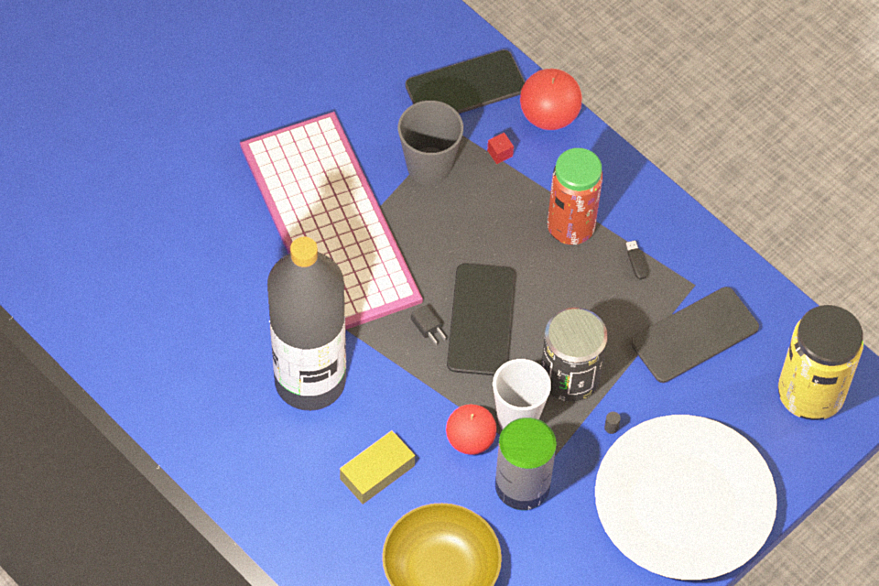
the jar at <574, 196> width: 0.2 ft
